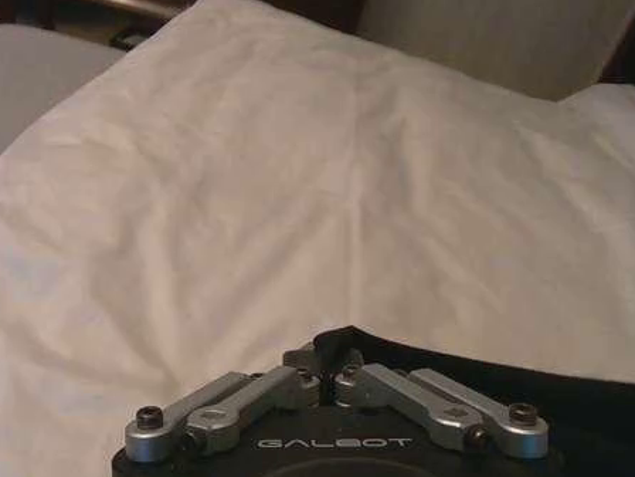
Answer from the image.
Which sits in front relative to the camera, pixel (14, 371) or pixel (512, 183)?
pixel (14, 371)
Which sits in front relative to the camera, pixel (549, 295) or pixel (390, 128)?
pixel (549, 295)
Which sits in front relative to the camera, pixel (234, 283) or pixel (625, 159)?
pixel (234, 283)
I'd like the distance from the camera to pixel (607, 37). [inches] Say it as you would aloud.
one hundred thirty-one inches
